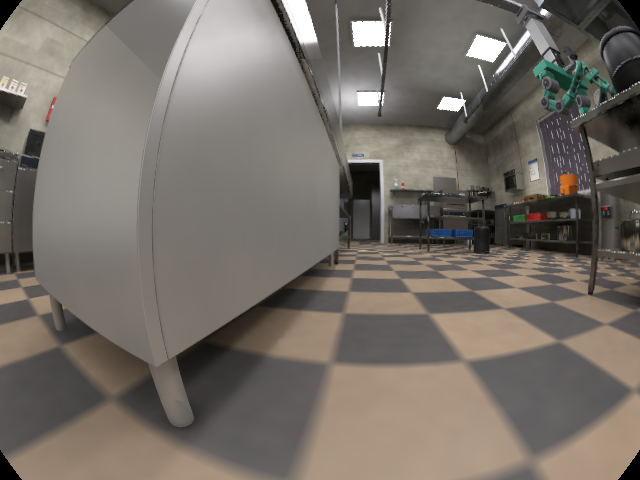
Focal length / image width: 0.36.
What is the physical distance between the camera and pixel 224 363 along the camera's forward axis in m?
0.40

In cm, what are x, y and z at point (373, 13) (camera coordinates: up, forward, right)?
(299.6, 193.8, 70.8)

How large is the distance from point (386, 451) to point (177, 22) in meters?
0.58

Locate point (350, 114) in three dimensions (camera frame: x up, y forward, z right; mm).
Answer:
(3105, 5098, 755)

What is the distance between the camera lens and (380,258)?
232.8 centimetres

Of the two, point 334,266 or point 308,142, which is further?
point 334,266

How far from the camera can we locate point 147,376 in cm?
29.1

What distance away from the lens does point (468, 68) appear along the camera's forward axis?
2.65m

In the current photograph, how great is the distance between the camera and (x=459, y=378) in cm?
32.1

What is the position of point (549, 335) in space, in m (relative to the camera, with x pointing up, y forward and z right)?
(-0.260, 0.363, 0.624)

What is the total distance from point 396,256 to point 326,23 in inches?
130.10

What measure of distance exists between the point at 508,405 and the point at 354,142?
613.8 centimetres

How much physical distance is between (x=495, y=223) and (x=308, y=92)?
16.848 feet

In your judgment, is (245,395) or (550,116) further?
(550,116)

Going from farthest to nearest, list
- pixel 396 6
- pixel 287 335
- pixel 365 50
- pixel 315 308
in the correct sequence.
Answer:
pixel 365 50 → pixel 396 6 → pixel 315 308 → pixel 287 335

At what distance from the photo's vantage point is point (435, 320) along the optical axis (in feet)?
2.04

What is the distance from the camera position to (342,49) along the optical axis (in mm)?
2780

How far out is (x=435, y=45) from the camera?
233.8cm

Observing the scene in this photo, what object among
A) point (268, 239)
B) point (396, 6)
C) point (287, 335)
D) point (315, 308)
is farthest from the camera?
point (396, 6)

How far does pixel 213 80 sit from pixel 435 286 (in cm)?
118.3

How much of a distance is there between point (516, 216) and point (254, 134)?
476.3 cm

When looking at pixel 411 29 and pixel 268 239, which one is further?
pixel 411 29

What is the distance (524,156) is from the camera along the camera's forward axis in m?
3.32
